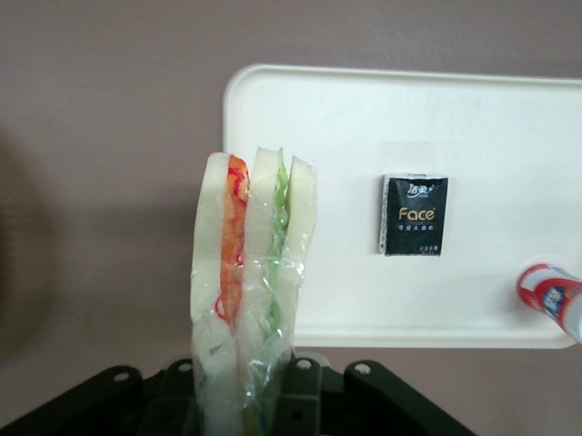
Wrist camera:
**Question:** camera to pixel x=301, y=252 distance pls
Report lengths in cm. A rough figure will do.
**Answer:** Estimated at 15 centimetres.

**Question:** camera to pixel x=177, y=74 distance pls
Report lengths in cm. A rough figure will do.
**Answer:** Estimated at 31 centimetres.

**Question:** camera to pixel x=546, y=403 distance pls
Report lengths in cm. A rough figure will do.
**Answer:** Estimated at 39 centimetres.

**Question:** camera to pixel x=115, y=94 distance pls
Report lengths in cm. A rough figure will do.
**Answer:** Estimated at 31 centimetres.

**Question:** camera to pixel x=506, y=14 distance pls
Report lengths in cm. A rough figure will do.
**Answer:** Estimated at 31 centimetres.

